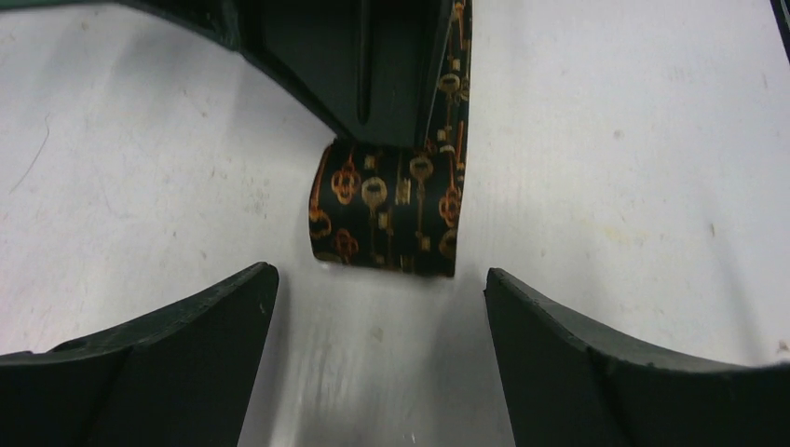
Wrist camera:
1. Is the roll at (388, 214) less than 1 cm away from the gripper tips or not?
nope
